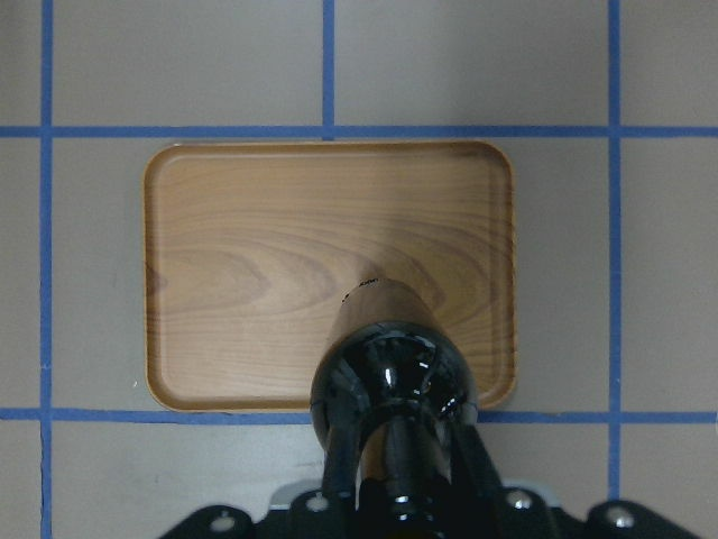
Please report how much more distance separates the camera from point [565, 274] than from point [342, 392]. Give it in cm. It's 24.6 centimetres farther away.
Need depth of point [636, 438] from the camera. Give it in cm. 44.1 centimetres from the camera.
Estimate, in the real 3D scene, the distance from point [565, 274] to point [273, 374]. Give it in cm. Best guess: 26.3 centimetres.
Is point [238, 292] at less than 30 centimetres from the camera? no
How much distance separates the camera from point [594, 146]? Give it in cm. The camera is 44.2 centimetres from point [594, 146].
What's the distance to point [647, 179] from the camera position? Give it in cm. I'd say 44.1 centimetres.
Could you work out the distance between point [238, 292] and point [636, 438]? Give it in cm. Close to 36.1 centimetres.
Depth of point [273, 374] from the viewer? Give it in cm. Roughly 44.2 centimetres.
